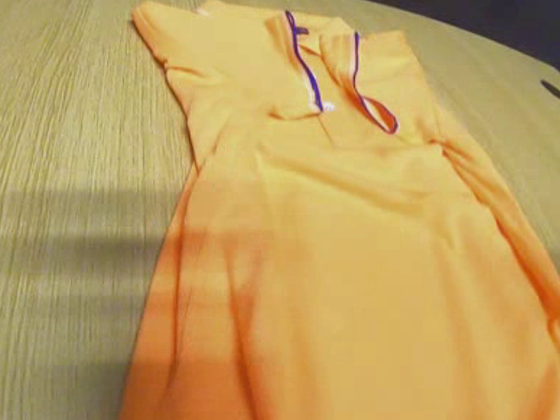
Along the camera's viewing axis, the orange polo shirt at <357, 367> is 21cm out.
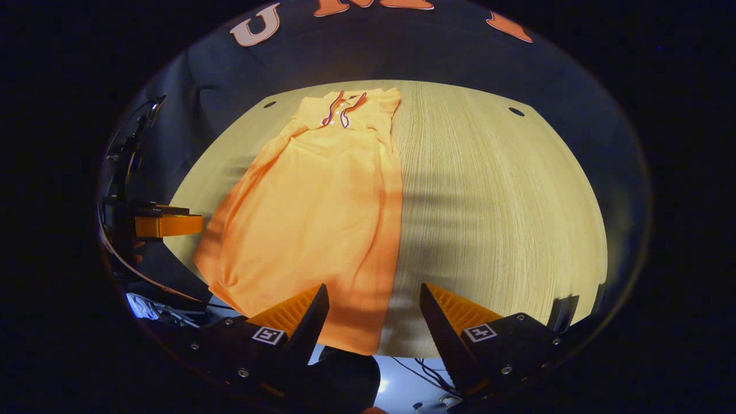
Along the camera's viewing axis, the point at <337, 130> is 32cm out.
